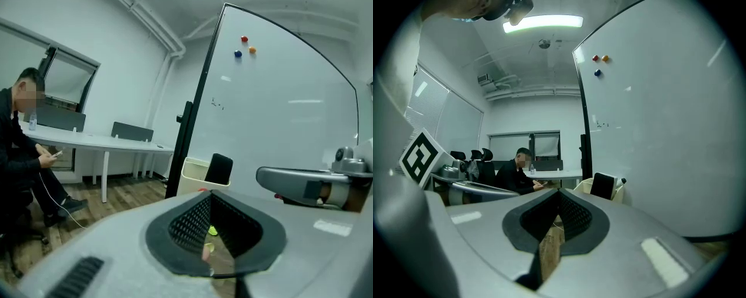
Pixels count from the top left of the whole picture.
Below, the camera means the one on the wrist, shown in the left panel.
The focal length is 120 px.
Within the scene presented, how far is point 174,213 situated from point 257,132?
36.1 cm

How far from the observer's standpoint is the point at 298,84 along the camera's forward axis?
29.1cm

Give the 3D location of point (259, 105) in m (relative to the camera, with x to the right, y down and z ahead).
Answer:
(0.238, -0.144, 0.319)

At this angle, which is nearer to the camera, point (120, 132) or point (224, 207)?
point (224, 207)

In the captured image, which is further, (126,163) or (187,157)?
(126,163)

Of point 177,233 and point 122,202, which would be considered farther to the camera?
point 122,202

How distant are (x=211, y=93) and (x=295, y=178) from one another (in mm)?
327

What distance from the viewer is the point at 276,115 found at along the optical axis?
1.036 feet

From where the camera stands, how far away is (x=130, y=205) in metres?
1.484

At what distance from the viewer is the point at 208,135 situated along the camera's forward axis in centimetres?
34.4

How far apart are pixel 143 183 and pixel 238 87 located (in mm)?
2276

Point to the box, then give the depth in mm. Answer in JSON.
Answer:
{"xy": [193, 170], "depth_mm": 303}

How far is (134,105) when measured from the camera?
200.0cm

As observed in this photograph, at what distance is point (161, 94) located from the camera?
232.9 cm

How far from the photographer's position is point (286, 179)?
0.272 feet

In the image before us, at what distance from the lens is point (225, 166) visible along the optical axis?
0.266 metres

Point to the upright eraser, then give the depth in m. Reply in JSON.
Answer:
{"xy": [220, 169], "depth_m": 0.266}

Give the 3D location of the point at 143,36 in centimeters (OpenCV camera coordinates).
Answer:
(-86.8, -198.7, 151.9)

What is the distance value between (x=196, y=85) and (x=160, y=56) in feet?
3.418
